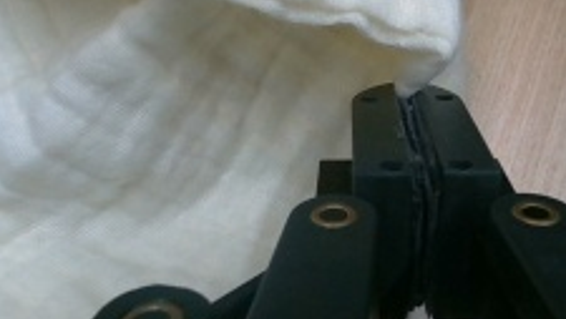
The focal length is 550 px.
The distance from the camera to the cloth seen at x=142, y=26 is 9.8cm.
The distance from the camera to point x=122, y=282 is 10.7cm.
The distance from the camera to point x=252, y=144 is 10.1cm.
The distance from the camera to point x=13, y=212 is 11.1cm.
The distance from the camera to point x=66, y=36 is 10.6cm.
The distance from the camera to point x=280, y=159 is 10.1cm.
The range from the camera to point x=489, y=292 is 7.6cm.
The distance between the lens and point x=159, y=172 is 11.3cm.
